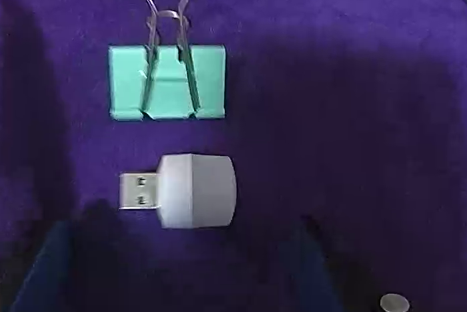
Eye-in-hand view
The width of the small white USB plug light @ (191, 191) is 0.022m.
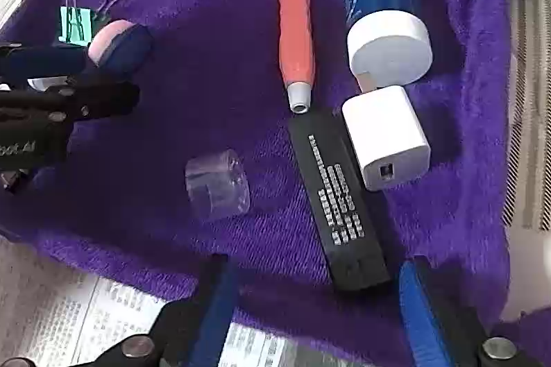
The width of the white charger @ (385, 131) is 0.025m.
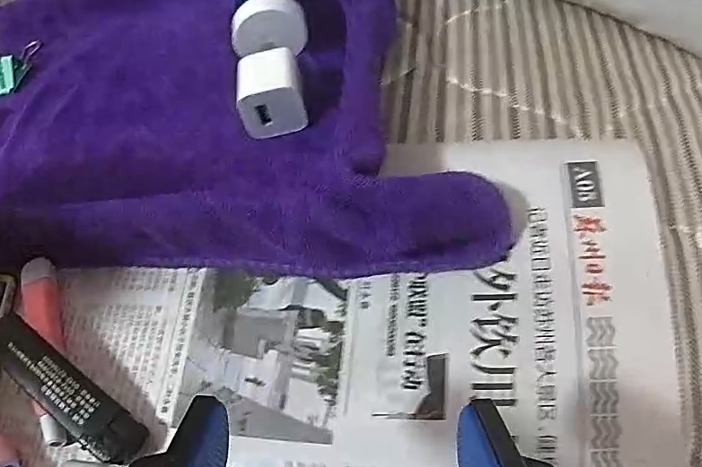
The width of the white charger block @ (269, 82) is 0.027m.
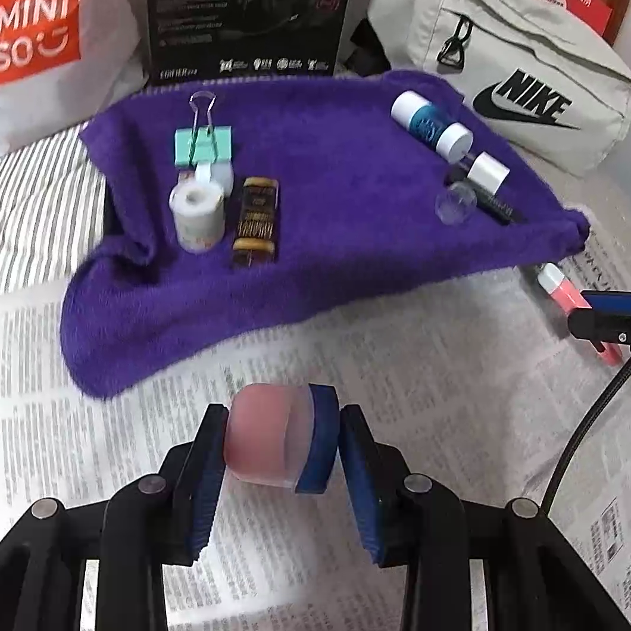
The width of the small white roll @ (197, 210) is 0.027m.
